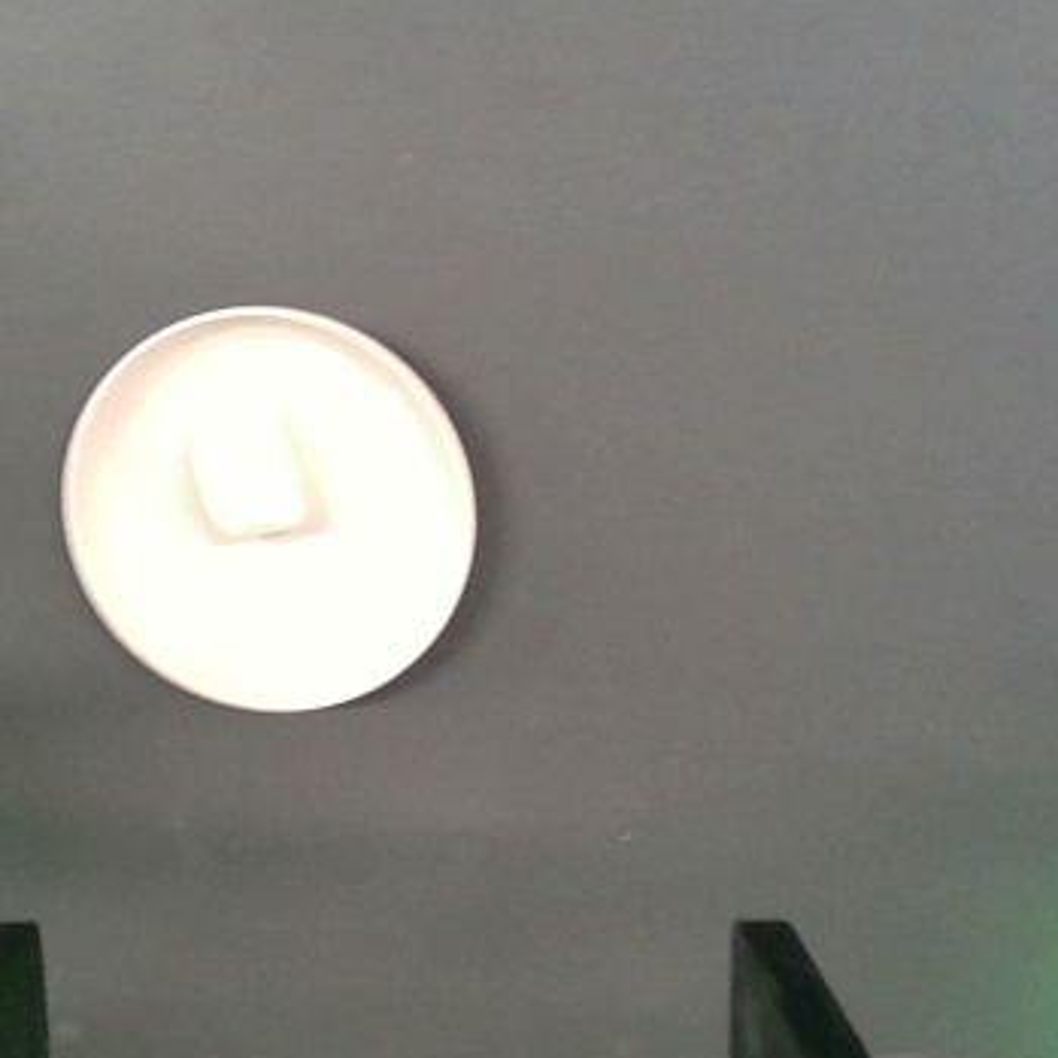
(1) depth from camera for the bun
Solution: 54.8 cm
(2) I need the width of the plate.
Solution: 19.8 cm
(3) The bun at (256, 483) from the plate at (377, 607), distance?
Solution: 8.4 cm
